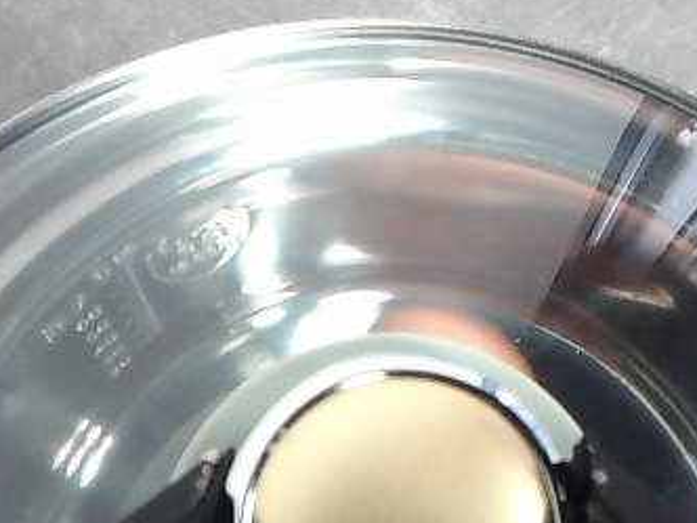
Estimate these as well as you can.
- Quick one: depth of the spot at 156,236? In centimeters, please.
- 19.4 cm.
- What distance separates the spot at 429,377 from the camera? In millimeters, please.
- 117 mm.
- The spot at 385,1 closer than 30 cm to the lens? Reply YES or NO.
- NO.
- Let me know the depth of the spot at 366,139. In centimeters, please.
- 19.5 cm.
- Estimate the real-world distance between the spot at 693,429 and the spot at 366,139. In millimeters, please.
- 94 mm.
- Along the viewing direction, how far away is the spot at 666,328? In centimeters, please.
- 19.9 cm.
